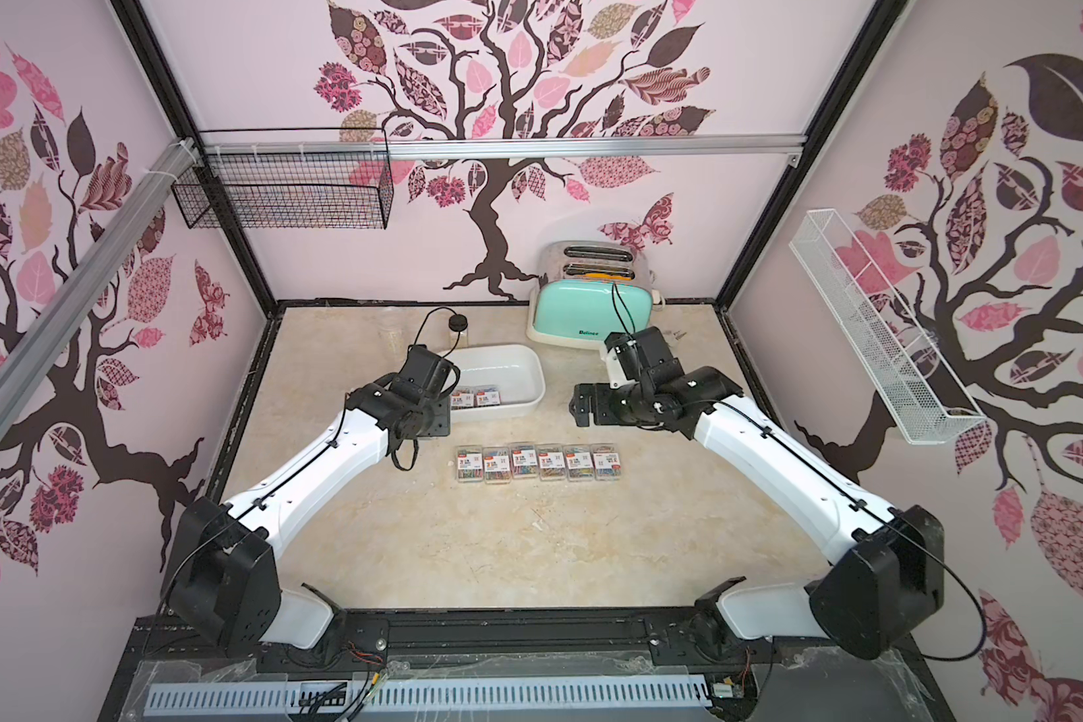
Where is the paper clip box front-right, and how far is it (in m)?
(608, 467), 0.923 m
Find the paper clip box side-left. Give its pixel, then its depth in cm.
(495, 463), 92.9 cm
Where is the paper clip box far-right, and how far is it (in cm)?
(523, 457), 93.3 cm
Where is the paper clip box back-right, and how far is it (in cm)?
(552, 457), 93.4 cm
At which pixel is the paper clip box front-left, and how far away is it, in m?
(469, 459), 0.930 m
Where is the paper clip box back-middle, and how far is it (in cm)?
(580, 459), 93.1 cm
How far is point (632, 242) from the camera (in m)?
1.15
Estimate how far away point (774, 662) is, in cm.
72.0
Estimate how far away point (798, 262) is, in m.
0.93
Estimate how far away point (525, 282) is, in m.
1.24
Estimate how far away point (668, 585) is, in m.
0.81
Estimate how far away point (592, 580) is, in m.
0.82
